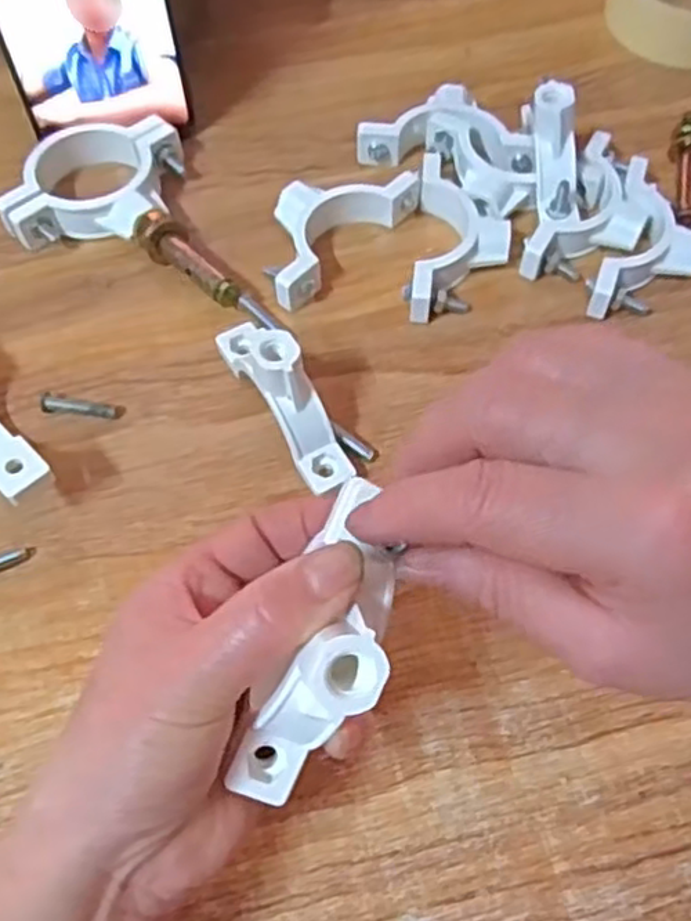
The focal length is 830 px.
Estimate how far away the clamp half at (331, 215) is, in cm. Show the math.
Endpoints: (275, 295), (416, 172)
True span ≈ 8.6 cm
Span in the image = √((416 − 275)² + (295 − 172)²) = 187 px
Depth = focal length × true span ÷ span in the image = 830 × 8.6 ÷ 187 = 38.2 cm
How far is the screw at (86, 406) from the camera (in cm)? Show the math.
Endpoints: (39, 403), (122, 411)
True span ≈ 3.5 cm
Span in the image = √((122 − 39)² + (411 − 403)²) = 83 px
Depth = focal length × true span ÷ span in the image = 830 × 3.5 ÷ 83 = 35.0 cm
